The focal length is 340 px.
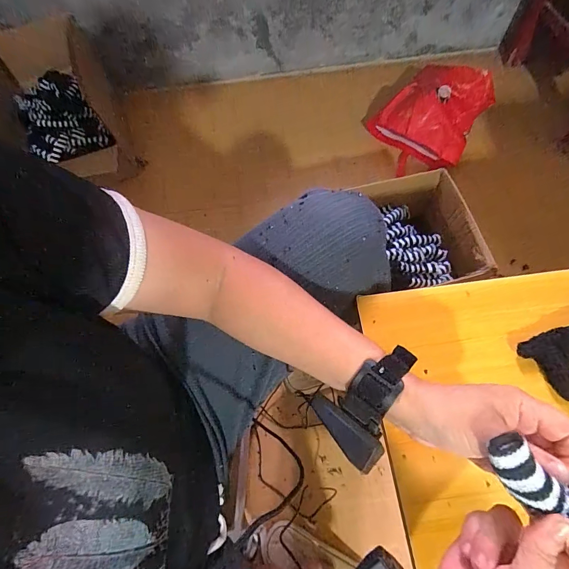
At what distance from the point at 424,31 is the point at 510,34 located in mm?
279

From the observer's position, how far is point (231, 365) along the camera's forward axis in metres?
0.399

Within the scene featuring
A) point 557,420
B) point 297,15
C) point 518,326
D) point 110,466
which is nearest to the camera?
point 110,466

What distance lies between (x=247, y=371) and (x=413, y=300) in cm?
21.1

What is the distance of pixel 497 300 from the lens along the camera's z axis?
1.263ft

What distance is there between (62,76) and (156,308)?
3.676 feet

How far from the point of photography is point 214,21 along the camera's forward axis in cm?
101.5

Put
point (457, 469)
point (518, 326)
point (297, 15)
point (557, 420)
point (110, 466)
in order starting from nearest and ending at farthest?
1. point (110, 466)
2. point (557, 420)
3. point (457, 469)
4. point (518, 326)
5. point (297, 15)

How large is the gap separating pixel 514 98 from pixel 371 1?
24.95 inches

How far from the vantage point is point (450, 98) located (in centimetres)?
94.2

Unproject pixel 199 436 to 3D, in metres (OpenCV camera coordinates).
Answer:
(-0.094, 0.169, 0.378)

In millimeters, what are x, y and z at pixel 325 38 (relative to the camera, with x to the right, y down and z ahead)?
(137, -816, 1127)

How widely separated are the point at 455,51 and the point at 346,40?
0.370 m

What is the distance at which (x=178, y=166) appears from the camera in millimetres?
1263

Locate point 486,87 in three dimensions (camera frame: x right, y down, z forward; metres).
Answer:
(0.556, -0.540, 0.935)

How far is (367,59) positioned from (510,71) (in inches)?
19.08

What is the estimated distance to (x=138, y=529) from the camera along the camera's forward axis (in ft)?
0.682

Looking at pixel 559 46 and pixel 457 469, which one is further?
pixel 559 46

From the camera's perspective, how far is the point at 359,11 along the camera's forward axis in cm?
103.8

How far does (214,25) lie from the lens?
1.031 meters

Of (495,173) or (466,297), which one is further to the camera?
(495,173)

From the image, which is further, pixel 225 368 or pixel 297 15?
pixel 297 15

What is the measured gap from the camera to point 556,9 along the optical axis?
101.1 cm
